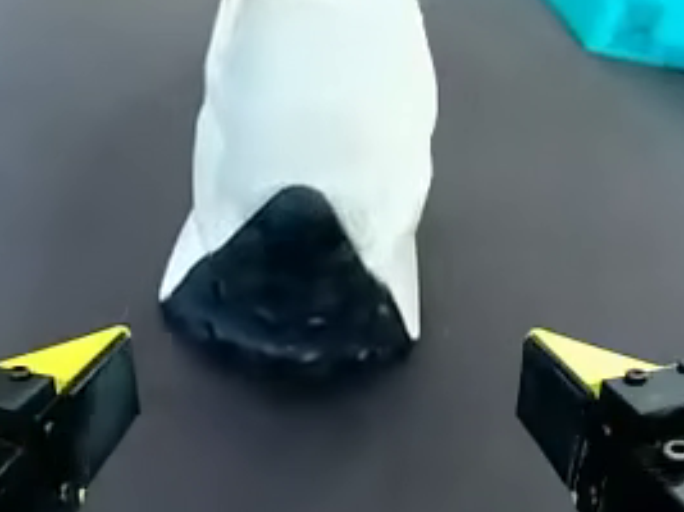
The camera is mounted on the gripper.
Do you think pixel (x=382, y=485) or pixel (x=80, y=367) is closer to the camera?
Pixel (x=80, y=367), by the look of it.

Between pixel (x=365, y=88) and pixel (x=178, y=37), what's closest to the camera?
Pixel (x=365, y=88) is in front.

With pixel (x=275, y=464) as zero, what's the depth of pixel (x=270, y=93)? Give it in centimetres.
My estimate is -3.0 cm.

